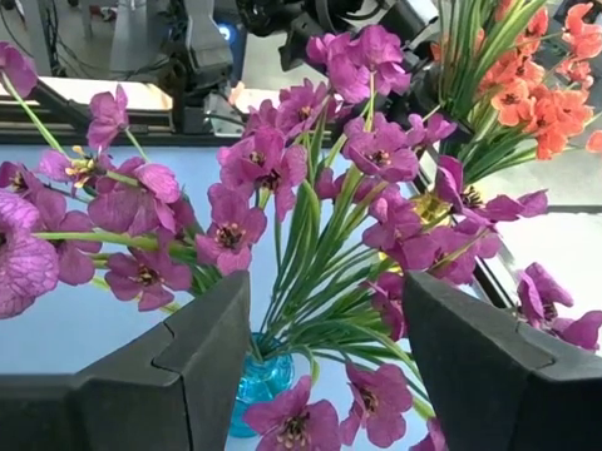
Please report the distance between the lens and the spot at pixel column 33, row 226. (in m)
0.139 m.
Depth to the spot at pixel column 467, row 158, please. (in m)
0.391 m.
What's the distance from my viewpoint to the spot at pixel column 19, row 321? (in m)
0.395 m.
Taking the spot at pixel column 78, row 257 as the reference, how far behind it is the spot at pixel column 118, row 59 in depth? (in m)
1.801 m.
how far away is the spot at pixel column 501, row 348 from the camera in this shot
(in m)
0.066 m.
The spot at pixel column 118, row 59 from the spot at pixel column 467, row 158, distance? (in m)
2.016 m.
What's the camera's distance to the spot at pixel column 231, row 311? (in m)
0.083 m.
